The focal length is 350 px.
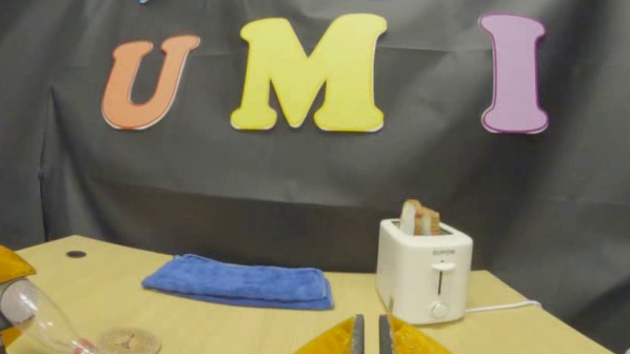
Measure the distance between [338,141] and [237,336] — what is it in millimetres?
473

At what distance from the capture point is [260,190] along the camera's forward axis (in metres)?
0.772

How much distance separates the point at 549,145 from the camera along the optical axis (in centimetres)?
58.2

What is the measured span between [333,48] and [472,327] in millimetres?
671

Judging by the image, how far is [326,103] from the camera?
0.729m

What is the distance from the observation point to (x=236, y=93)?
0.792 metres

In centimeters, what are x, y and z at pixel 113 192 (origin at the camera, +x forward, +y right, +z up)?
(85.2, -56.6, -4.0)

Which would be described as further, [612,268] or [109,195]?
[109,195]

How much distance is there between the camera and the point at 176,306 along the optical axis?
540mm

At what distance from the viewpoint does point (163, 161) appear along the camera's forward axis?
822mm

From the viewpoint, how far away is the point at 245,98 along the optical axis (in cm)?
78.2

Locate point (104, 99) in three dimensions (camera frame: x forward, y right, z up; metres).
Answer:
(0.846, -0.611, 0.252)

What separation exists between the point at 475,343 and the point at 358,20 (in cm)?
73.8

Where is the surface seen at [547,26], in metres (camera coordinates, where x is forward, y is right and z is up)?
(0.556, 0.474, 0.375)

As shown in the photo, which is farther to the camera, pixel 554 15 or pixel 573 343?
pixel 554 15

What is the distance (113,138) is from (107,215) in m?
0.246

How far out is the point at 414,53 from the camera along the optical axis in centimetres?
67.1

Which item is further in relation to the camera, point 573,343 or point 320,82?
point 320,82

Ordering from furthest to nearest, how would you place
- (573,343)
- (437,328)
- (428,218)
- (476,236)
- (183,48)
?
(183,48) → (476,236) → (428,218) → (437,328) → (573,343)

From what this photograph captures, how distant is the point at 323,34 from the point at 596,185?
2.281ft

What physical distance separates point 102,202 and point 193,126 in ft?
1.273

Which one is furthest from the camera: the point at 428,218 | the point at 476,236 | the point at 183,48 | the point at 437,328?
the point at 183,48

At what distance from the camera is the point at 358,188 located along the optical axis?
0.717 m
